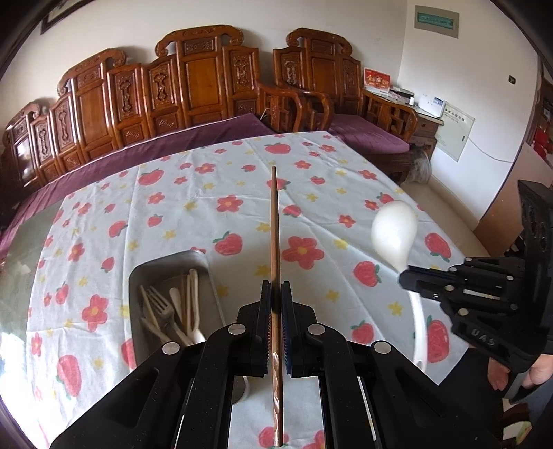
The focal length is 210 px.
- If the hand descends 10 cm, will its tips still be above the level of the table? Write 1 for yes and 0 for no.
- 1
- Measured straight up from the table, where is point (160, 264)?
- Its height is 4.3 cm.
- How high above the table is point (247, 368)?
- Its height is 20.1 cm.
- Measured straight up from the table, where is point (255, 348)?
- Its height is 20.0 cm.
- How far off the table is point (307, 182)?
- It's 0.0 cm up.
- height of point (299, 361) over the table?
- Its height is 20.5 cm.
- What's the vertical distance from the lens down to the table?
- It's 28.4 cm up.
